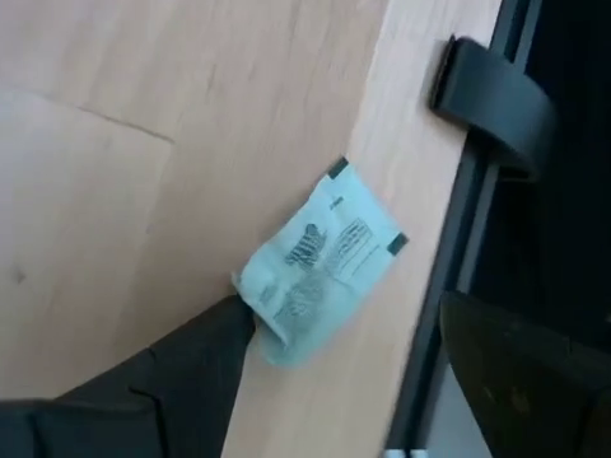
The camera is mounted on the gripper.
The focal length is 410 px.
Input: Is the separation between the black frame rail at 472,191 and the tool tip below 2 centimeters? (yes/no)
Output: No.
